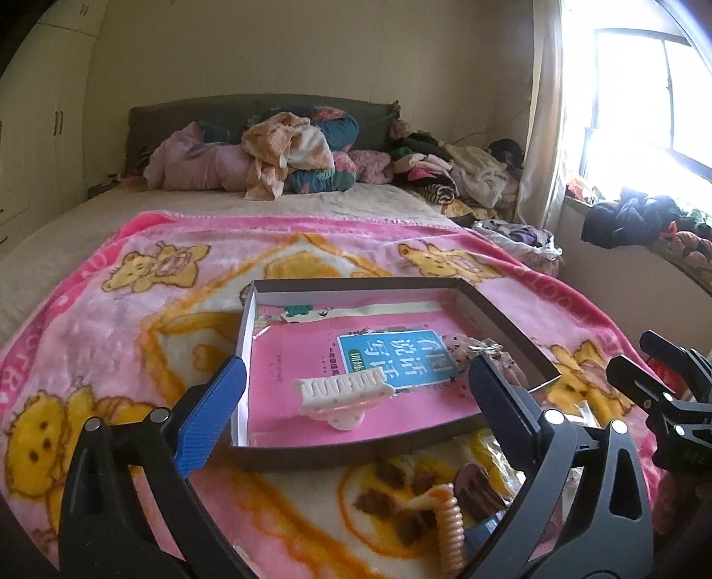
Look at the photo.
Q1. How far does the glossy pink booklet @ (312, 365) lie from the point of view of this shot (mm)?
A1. In camera coordinates, the glossy pink booklet @ (312, 365) has a depth of 260 mm.

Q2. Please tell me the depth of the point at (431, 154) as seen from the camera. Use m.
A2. The estimated depth of the point at (431, 154) from the camera is 1.62 m.

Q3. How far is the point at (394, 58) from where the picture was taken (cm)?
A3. The point at (394, 58) appears at a camera distance of 171 cm.

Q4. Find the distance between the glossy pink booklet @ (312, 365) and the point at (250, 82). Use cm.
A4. Between the glossy pink booklet @ (312, 365) and the point at (250, 82), the distance is 227 cm.

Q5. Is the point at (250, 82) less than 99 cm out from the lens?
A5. nope

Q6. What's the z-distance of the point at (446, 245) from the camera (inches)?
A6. Measured from the camera, the point at (446, 245) is 26 in away.

